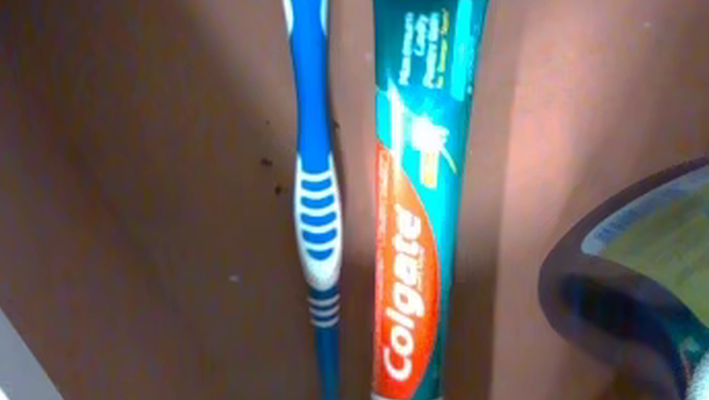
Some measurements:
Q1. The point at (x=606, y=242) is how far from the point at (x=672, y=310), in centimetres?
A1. around 4.7 centimeters

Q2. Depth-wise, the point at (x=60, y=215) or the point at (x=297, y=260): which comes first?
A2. the point at (x=60, y=215)

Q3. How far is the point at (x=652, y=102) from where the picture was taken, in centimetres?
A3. around 19.9 centimeters

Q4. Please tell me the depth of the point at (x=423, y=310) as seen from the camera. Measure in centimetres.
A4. around 18.2 centimeters

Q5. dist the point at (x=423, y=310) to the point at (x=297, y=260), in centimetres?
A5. around 4.2 centimeters

